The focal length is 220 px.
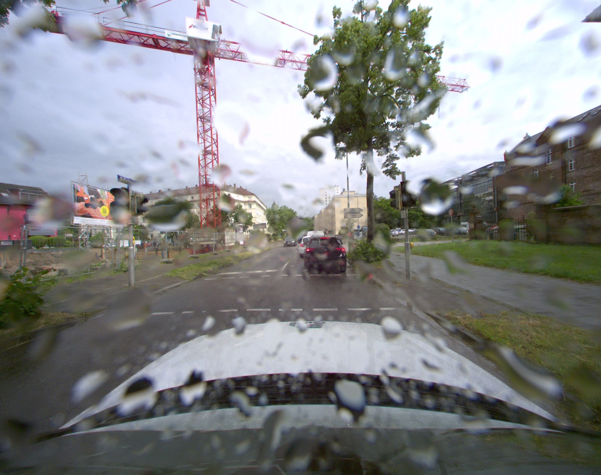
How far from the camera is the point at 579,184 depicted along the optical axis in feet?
124

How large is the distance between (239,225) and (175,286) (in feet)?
107

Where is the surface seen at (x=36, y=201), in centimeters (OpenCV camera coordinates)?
(-5360, -682, 4490)

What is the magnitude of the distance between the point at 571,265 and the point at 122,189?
1336cm

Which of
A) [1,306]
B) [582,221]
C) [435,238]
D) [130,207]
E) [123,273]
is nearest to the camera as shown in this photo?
[1,306]

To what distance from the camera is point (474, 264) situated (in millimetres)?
8440

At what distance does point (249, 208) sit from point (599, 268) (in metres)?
78.3

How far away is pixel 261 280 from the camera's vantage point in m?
7.83

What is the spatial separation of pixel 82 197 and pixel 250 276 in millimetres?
9915

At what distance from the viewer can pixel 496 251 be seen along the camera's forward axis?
10421 mm

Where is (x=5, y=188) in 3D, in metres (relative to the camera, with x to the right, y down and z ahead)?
(-58.08, -9.10, 43.61)

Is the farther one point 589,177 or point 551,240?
point 589,177

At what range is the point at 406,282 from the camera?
6682 mm

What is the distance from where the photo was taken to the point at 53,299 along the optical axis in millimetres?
4587

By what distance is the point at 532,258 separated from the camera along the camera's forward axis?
328 inches

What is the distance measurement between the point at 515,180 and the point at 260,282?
6581 cm

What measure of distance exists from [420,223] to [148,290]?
82197 mm

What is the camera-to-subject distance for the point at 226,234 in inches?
1151

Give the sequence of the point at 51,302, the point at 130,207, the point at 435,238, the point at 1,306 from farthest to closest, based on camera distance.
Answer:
the point at 435,238, the point at 130,207, the point at 51,302, the point at 1,306

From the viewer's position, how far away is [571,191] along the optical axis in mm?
33198

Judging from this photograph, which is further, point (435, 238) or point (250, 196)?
point (250, 196)

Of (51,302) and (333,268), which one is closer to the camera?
(51,302)

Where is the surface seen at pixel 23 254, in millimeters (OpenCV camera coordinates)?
(-43179, 2830, 34506)
